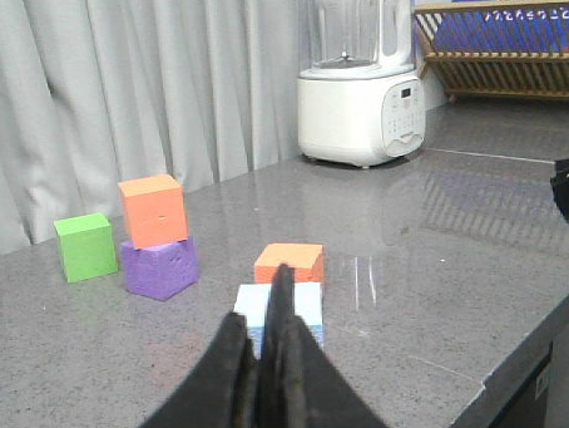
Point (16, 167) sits 0.848 m from the camera.
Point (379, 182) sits 1.051 m from the camera.
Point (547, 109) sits 1.542 m from the camera.
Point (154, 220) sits 0.663 m from the camera.
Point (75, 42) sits 0.857 m from the camera.
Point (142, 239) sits 0.663 m from the camera.
